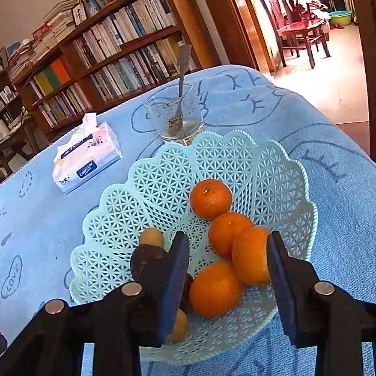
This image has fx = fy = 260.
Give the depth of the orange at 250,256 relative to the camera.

0.162 m

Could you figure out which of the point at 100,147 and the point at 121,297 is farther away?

the point at 100,147

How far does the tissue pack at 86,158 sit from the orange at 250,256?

0.343 m

